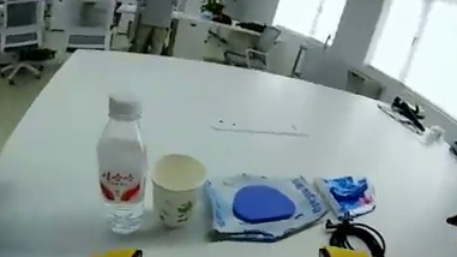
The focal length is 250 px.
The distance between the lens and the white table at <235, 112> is 70.2 cm.
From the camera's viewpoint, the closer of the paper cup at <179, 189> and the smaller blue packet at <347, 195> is the paper cup.
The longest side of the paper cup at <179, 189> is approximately 9.7 cm.
